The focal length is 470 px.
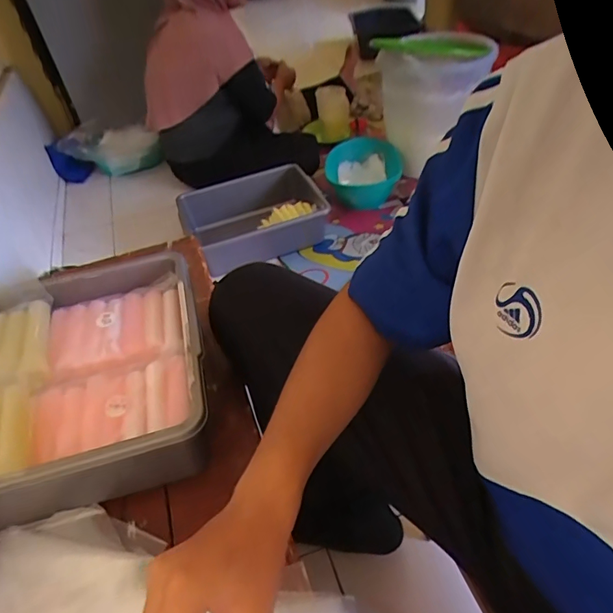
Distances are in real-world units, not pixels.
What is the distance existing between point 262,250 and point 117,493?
852 millimetres

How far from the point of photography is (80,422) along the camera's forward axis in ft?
1.609

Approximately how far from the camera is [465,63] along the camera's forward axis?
1.344 metres

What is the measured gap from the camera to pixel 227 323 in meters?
0.588

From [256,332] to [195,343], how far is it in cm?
10.7

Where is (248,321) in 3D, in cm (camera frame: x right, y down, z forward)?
(-7.5, 2.0, 59.9)

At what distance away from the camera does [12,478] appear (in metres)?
0.421

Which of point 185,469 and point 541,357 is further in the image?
point 185,469

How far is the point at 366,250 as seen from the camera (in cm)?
130.9

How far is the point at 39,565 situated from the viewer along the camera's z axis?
1.541 ft

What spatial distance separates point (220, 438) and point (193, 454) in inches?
1.47

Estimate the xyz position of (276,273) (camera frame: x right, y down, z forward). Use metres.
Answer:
(-0.039, -0.042, 0.596)

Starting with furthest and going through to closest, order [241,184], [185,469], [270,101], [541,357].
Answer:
[270,101]
[241,184]
[185,469]
[541,357]

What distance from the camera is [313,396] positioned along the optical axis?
1.305 feet

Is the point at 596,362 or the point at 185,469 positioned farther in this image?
the point at 185,469

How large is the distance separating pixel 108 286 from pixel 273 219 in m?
0.717

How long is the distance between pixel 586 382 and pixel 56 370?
0.552 metres

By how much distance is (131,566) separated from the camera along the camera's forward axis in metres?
0.455

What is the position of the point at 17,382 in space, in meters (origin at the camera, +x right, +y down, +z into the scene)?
(-0.331, 0.087, 0.534)

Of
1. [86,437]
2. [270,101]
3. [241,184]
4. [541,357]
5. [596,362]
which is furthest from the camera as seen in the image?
[270,101]

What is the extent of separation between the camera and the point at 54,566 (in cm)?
46.8

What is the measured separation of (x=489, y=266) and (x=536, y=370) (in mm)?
68

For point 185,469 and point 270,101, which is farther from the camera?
point 270,101
